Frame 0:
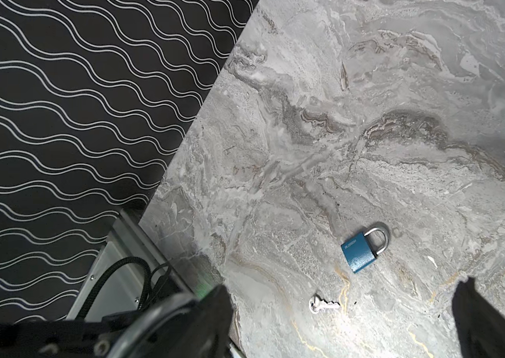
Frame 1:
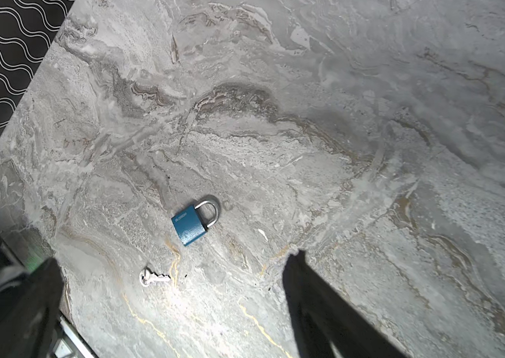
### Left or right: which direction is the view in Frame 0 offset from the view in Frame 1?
Left.

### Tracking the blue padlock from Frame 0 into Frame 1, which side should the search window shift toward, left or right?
Left.

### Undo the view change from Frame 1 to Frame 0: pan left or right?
Right.

